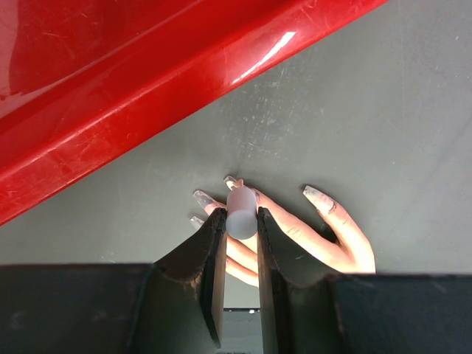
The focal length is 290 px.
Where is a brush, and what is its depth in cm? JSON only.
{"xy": [240, 210], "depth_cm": 13.2}
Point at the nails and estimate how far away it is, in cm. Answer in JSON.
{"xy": [319, 199], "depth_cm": 20.4}
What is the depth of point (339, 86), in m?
0.175
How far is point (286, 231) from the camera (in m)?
0.193
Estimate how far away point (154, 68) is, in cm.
8.3
